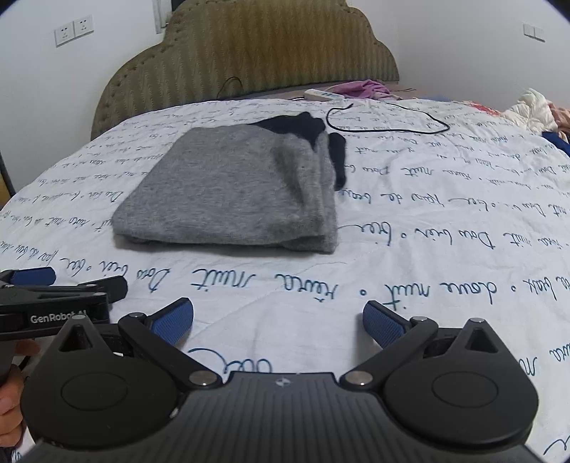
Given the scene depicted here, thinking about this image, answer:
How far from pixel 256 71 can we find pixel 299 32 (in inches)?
14.30

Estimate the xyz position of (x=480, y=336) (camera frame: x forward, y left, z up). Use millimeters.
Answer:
(70, -71, -35)

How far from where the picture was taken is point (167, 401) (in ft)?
0.15

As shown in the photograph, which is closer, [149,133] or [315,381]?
[315,381]

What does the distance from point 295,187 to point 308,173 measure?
16 mm

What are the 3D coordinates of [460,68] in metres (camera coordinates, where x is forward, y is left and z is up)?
(1.316, -1.320, 1.260)

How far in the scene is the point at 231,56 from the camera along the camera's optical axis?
1005mm

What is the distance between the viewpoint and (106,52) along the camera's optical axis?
2.308ft

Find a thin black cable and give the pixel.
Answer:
(392, 130)

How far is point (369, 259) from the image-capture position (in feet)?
0.63

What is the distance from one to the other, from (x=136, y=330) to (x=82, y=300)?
0.08 meters

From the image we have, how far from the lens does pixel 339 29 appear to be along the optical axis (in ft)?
4.06

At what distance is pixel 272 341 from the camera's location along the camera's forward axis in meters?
0.14

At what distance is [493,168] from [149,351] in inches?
18.70

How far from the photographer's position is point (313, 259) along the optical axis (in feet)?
0.64

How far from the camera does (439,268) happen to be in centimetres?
17.6

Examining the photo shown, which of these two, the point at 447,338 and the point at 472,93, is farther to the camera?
the point at 472,93

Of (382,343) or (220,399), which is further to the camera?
(382,343)
